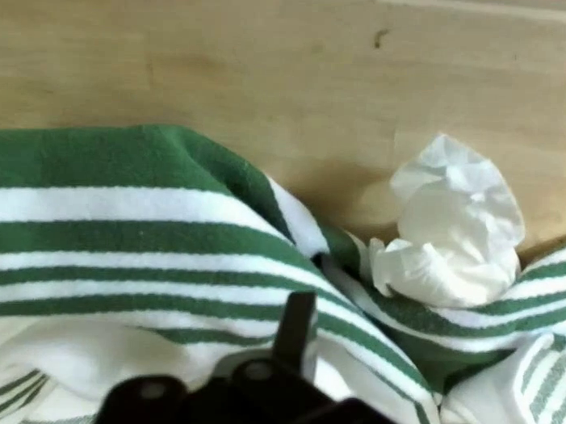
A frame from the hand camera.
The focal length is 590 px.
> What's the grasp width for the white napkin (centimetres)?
Approximately 4.7 centimetres.
